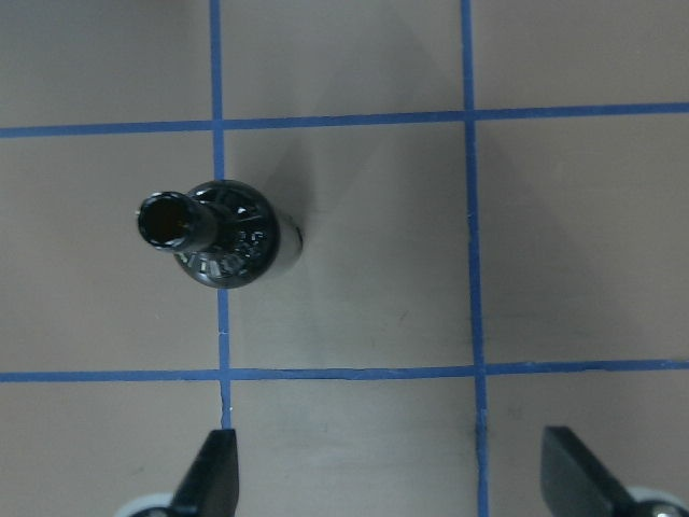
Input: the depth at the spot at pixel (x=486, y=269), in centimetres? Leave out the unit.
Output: 47.1
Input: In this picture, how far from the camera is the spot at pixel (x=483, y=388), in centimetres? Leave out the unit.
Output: 47.0
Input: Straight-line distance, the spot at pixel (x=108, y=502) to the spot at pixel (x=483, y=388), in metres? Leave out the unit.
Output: 0.379
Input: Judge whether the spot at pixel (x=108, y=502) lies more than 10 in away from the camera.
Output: Yes
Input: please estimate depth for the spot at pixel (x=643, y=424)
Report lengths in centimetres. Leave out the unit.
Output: 46.5
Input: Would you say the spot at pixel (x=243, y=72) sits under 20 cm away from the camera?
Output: No
